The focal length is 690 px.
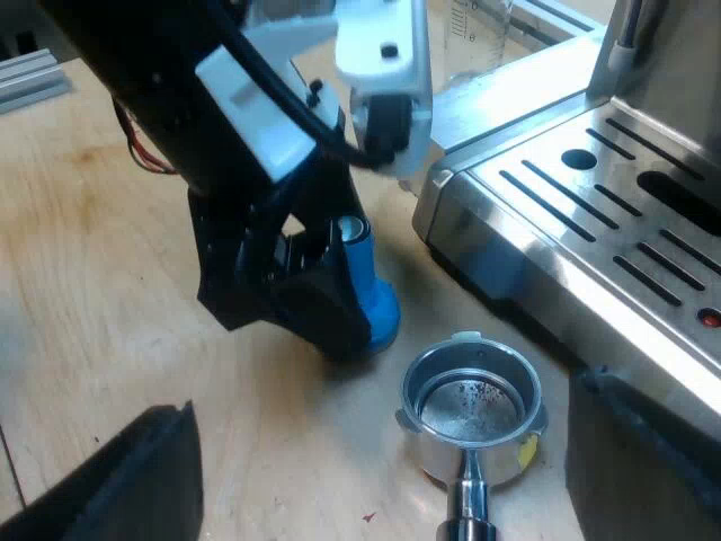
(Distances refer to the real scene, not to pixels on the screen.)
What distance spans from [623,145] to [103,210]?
0.318m

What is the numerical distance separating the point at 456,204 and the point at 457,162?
0.099 feet

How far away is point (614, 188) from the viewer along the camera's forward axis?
1.152 ft

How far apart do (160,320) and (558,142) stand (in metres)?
0.239

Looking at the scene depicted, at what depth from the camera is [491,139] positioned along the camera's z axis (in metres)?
0.393

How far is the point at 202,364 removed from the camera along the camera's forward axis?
35.7cm

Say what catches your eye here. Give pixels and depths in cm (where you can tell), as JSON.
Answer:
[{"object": "espresso machine", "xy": [586, 192], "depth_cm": 35.0}, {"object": "metal holder", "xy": [473, 411], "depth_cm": 30.7}, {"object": "measuring glass", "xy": [473, 34]}]

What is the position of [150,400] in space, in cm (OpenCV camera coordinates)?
(-10.9, 5.9, 34.3)

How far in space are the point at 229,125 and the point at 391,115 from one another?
0.059m

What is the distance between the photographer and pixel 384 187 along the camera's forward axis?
0.450 meters

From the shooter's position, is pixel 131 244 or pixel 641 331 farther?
pixel 131 244

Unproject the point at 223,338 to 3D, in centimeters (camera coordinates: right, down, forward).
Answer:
(-7.8, 3.0, 36.8)

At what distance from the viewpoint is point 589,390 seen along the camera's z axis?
0.102 meters

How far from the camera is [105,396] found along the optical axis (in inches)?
13.62

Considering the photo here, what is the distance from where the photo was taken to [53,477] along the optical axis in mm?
317

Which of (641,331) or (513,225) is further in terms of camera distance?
(513,225)

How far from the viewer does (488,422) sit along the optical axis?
0.302 meters
